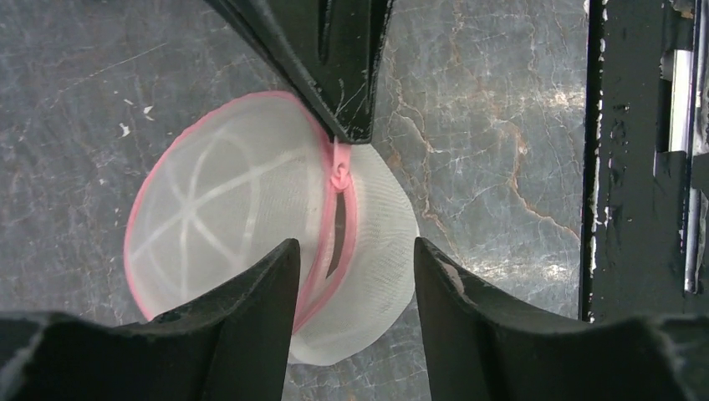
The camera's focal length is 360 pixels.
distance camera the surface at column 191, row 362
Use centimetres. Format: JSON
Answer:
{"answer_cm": 5.2}
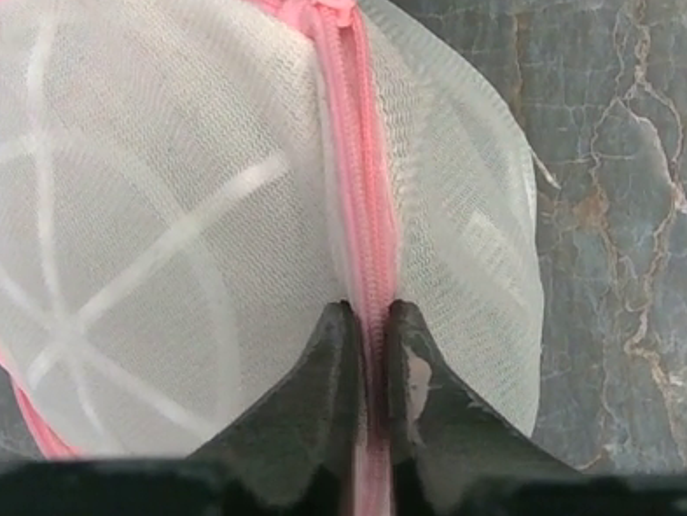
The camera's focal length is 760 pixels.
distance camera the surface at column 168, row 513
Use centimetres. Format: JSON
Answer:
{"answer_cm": 3.4}
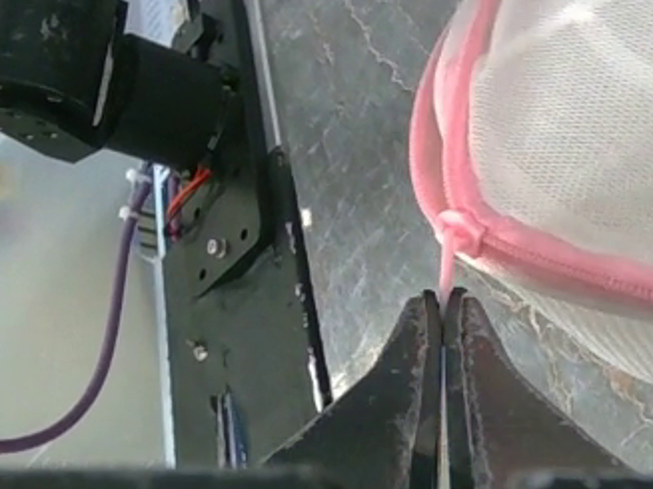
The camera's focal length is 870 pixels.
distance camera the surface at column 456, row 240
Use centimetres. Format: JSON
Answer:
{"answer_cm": 15.0}
